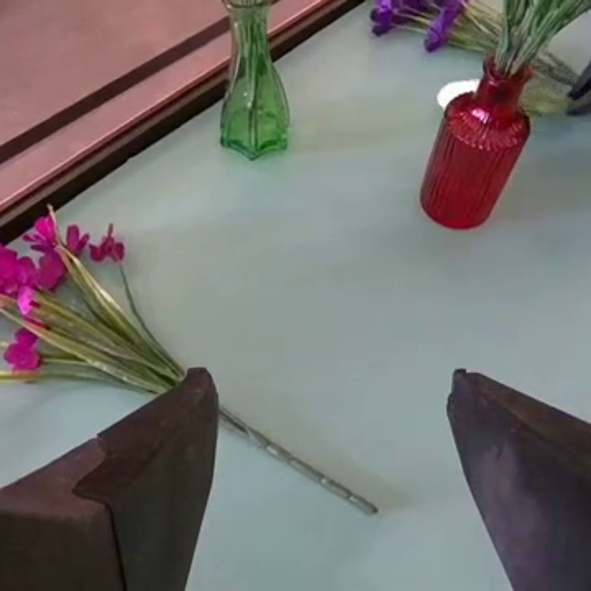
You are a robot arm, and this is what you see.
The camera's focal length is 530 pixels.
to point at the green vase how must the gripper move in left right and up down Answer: left by 0.040 meters, then up by 0.051 meters
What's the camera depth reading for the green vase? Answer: 0.433 meters
